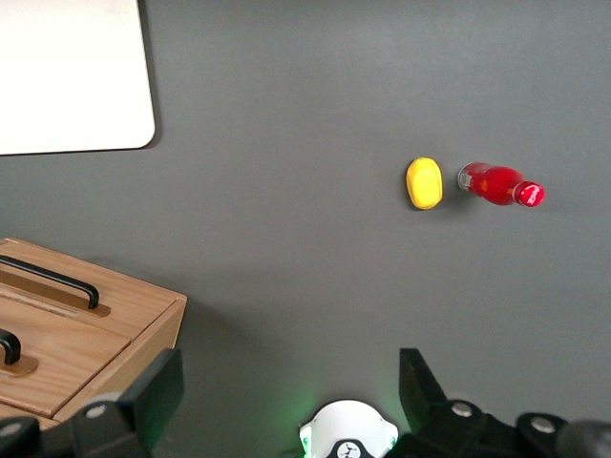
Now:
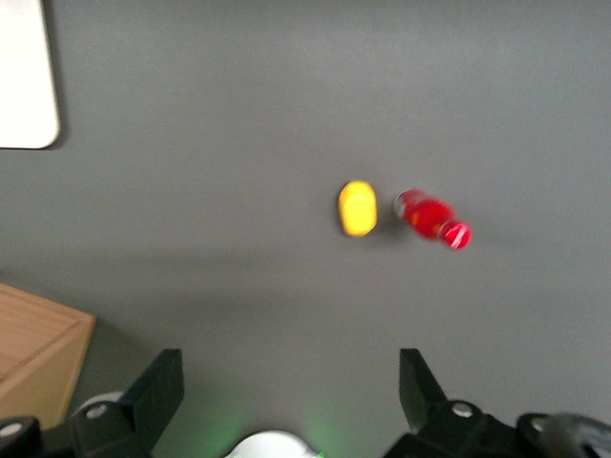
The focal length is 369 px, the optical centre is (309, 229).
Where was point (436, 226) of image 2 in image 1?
[509, 188]
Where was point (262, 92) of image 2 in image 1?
[331, 82]
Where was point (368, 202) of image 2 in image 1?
[435, 176]
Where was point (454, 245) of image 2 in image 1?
[530, 202]
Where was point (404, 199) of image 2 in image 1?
[469, 171]
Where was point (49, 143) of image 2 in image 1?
[147, 143]
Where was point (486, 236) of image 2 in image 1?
[550, 203]
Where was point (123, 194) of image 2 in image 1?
[210, 183]
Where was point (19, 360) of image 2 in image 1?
[138, 328]
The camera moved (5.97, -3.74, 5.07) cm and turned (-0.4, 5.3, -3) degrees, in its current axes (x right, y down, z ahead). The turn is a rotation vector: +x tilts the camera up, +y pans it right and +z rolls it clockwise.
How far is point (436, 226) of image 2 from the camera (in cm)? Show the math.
Same point in image 1: (509, 188)
Lens distortion: small
With the camera's turn undone = (509, 188) rotated by (0.4, -5.3, 3) degrees = (469, 196)
Disparity in x = 469 - 436 = 33 px
Pixels from centre = 469 - 309 = 160 px
Depth = (focal length · move right - pixels from centre · move ahead) / disparity = (369 · 5.97 - 160 · 5.07) / 33 = (2202.93 - 811.2) / 33 = 1391.73 / 33 = 42.2 cm
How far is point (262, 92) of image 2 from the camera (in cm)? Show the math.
Same point in image 1: (331, 82)
Lens distortion: small
With the camera's turn undone = (331, 82) rotated by (0.4, -5.3, 3) degrees = (305, 80)
Disparity in x = 305 - 262 = 43 px
Pixels from centre = 305 - 309 = -4 px
Depth = (focal length · move right - pixels from centre · move ahead) / disparity = (369 · 5.97 - (-4) · 5.07) / 43 = (2202.93 - (-20.28)) / 43 = 2223.21 / 43 = 51.7 cm
